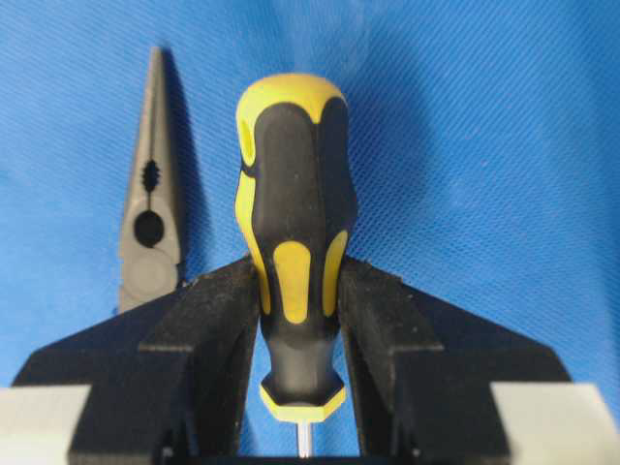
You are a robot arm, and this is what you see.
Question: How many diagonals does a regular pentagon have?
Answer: A regular pentagon has five diagonals.

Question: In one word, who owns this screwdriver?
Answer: Unknown

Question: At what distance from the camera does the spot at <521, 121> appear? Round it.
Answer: 16 centimeters

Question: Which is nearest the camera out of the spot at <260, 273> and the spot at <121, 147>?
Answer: the spot at <260, 273>

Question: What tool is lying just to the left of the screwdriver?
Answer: A pair of pliers

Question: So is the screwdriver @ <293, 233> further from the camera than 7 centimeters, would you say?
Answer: yes

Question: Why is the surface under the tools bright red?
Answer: It's blue, not red.

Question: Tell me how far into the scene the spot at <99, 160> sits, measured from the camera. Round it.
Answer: 18 centimeters

